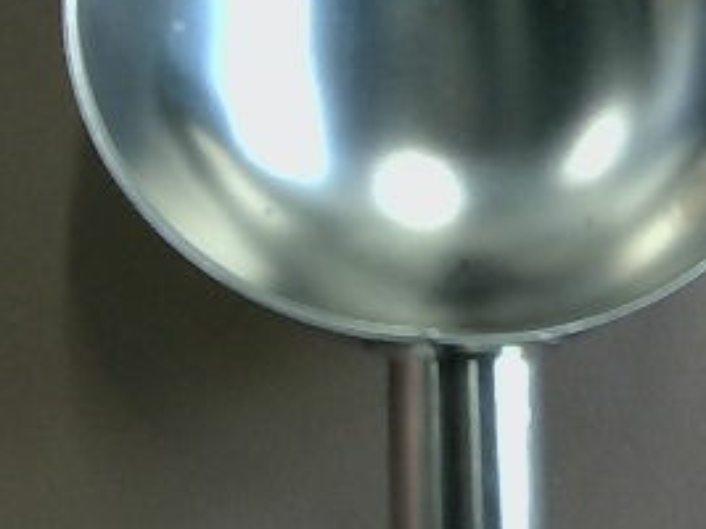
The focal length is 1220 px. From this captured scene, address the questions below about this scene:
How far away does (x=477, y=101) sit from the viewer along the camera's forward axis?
0.531 feet

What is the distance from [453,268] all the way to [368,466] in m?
0.05

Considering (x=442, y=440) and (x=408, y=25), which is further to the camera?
(x=408, y=25)

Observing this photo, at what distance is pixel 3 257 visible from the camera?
0.20 metres

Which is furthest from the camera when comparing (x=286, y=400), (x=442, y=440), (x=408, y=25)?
(x=286, y=400)

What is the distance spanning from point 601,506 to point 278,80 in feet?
0.27

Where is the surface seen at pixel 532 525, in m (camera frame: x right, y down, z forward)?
(0.027, 0.038, 0.186)

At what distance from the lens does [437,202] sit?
0.16 m

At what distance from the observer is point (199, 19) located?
0.16 metres

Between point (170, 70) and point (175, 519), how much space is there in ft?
0.24

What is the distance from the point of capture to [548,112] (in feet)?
0.52

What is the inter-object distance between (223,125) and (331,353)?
2.03 inches

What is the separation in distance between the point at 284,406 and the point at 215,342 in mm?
14

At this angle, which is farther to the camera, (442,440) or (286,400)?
(286,400)

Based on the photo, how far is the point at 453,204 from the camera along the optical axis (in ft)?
0.51

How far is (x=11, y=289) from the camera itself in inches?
7.66

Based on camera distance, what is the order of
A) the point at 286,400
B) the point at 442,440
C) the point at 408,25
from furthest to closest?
the point at 286,400
the point at 408,25
the point at 442,440

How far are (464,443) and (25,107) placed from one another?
0.310 feet

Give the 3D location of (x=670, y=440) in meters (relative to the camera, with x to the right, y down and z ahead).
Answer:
(0.049, 0.027, 0.190)

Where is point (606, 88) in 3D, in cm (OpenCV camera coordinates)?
(3.3, -2.3, 15.5)

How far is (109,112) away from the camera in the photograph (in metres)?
0.15

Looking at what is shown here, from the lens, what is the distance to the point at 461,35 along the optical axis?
16.5 centimetres
